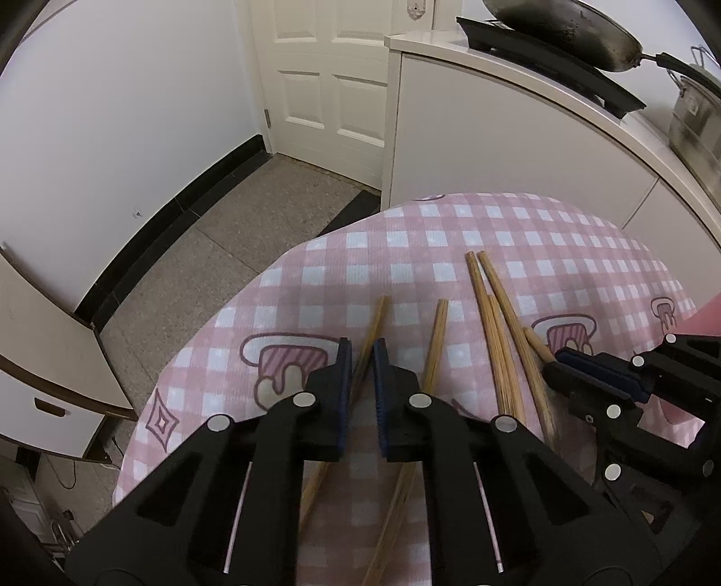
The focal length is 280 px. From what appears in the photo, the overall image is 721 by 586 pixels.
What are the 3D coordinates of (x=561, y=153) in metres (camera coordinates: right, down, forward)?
(0.246, -0.154, 0.254)

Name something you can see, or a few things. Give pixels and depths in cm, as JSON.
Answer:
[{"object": "round table", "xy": [517, 235], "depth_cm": 16.3}]

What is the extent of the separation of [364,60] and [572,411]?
3.366 feet

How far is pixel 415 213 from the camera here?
0.17 meters

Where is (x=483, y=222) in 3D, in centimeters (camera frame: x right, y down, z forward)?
(7.9, -3.6, 16.9)

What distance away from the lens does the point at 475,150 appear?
0.33 meters

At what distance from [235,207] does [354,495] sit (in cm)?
129.0

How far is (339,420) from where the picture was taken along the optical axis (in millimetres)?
73

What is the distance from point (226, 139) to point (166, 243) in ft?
1.93

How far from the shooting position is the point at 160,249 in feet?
3.42

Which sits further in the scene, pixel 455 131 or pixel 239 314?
pixel 455 131

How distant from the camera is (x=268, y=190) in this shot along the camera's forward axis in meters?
1.22

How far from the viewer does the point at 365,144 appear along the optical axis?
1039mm

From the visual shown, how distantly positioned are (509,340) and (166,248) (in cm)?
135.3

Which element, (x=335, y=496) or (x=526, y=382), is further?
(x=526, y=382)

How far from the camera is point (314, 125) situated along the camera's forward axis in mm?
1103

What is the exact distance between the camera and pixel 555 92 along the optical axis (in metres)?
0.20

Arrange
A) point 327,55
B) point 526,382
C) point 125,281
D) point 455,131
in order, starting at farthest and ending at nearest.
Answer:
point 125,281
point 327,55
point 455,131
point 526,382
